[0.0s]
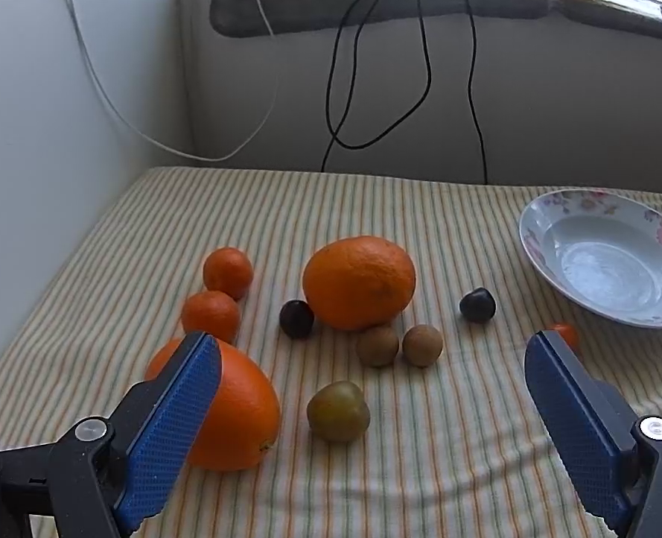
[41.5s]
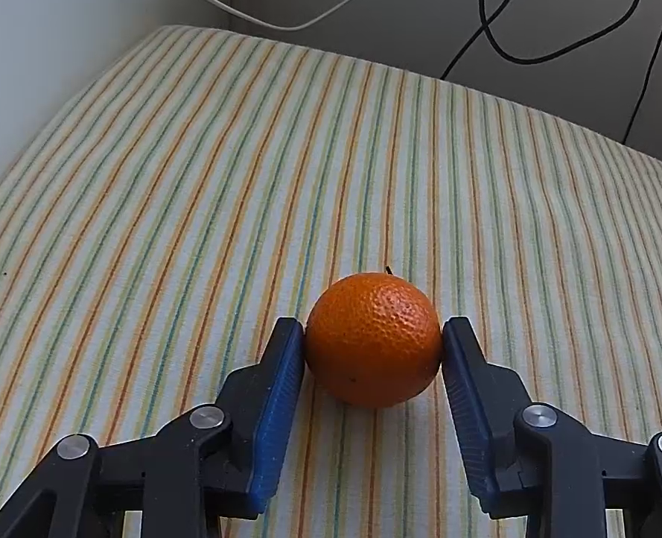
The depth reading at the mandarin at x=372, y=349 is 4 inches.
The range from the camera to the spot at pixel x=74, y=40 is 7 inches.
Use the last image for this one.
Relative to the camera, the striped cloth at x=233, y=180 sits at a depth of 7 inches.
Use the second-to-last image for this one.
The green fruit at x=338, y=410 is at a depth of 9 inches.
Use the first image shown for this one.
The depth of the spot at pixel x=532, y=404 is 10 inches.
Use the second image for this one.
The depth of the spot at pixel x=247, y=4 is 14 inches.
